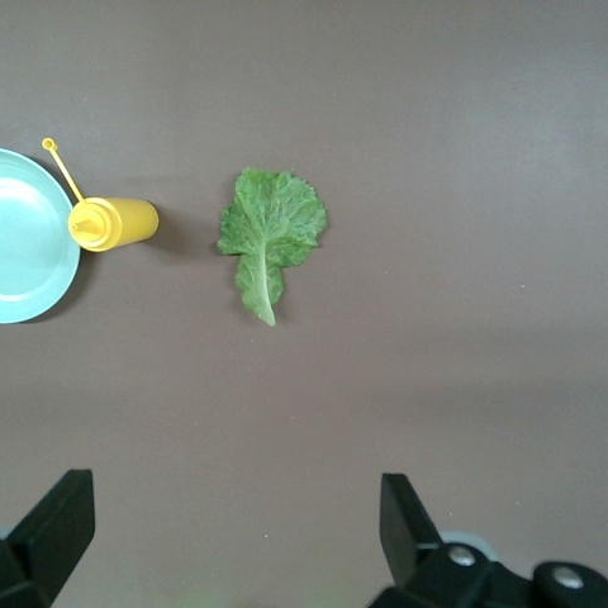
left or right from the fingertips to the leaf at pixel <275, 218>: right
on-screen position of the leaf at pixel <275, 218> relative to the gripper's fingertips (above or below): above
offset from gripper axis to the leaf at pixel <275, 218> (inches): 1 to the right, then 4 up
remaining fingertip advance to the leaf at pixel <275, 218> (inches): 16
